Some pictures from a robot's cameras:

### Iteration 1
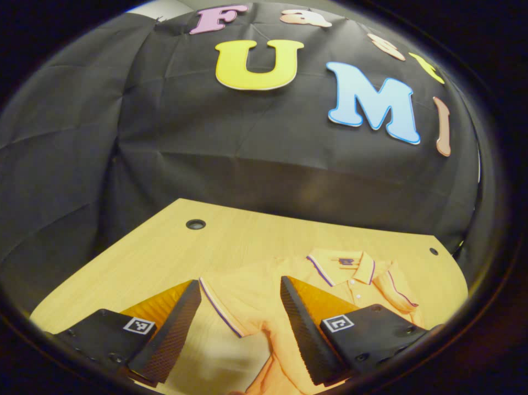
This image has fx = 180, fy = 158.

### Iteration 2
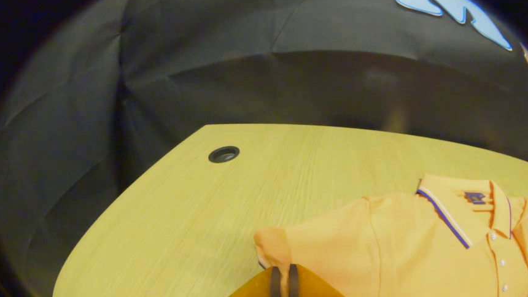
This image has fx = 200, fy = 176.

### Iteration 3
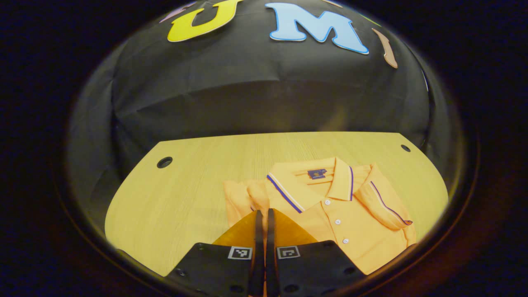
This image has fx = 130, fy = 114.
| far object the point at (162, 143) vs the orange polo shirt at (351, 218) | the point at (162, 143) |
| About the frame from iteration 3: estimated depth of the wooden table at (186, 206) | 7.4 inches |
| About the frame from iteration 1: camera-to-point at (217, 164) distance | 23.5 inches |
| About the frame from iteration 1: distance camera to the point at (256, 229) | 19.5 inches |
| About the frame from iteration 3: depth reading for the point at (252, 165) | 11.3 inches |
